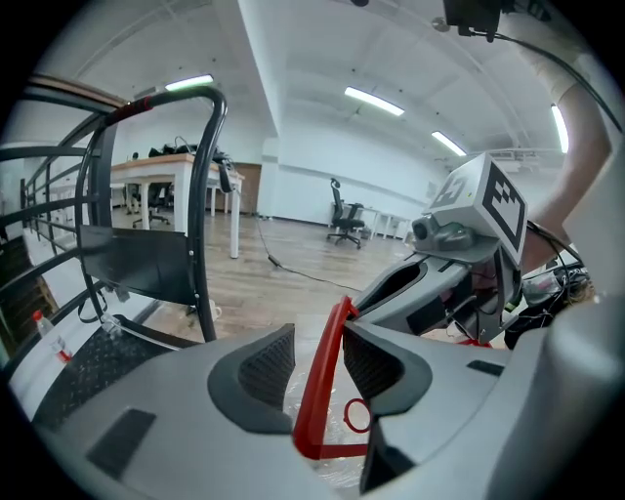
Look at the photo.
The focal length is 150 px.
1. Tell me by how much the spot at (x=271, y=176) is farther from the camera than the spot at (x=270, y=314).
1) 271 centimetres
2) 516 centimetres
1
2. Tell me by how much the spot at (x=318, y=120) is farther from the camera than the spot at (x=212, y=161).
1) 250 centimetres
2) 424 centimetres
1
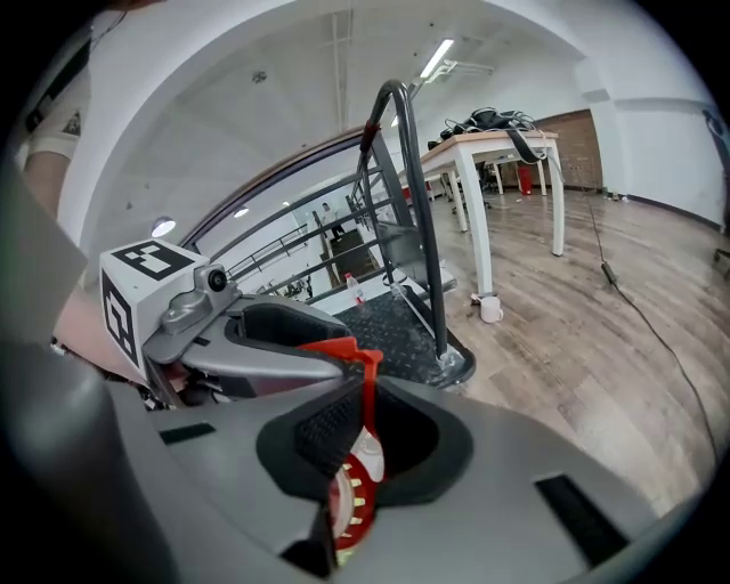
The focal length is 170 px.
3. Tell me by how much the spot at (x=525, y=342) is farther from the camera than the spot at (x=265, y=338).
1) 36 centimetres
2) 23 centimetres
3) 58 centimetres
1
